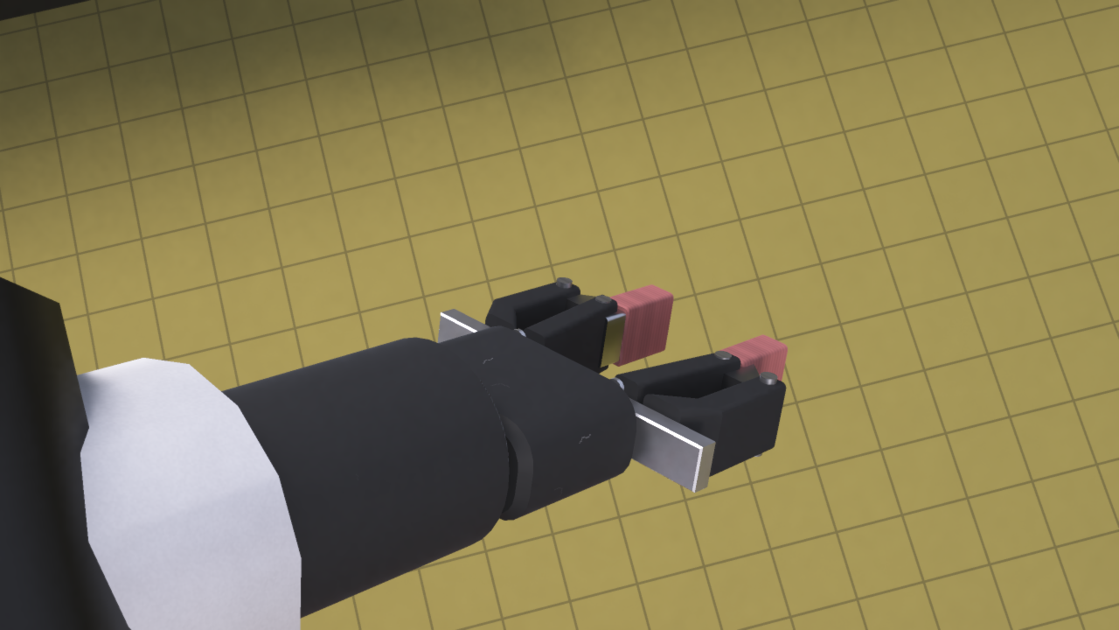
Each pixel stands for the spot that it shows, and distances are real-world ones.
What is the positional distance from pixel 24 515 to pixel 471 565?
1.230 ft

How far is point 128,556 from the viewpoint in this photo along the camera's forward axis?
283 millimetres

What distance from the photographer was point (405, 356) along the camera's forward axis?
0.363 metres

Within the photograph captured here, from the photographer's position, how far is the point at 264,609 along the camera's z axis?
304mm

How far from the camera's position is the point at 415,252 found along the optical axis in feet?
2.196

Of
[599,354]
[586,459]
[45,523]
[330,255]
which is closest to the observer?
[45,523]

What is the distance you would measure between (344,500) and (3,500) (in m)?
0.082

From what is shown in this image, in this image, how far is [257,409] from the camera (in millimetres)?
331

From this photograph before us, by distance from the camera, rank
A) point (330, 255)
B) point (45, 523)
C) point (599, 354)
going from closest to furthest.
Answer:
point (45, 523), point (599, 354), point (330, 255)

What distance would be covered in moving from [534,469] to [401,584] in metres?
0.276

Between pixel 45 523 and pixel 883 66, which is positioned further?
pixel 883 66

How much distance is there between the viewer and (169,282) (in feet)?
2.185

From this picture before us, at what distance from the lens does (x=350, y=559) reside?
0.334 metres

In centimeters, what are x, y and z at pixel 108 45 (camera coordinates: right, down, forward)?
(-19.6, -11.7, 69.8)

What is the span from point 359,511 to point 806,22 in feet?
1.414

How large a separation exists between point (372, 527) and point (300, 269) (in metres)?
0.345

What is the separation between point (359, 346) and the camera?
2.156 ft

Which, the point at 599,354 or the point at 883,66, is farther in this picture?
the point at 883,66

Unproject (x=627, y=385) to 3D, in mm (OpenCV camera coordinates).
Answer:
(17, 18, 404)

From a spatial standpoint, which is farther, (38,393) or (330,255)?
(330,255)

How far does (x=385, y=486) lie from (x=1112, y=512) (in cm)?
39.5

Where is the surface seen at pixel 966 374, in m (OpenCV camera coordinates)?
(0.165, 0.024, 0.653)

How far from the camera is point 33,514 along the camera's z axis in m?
0.266
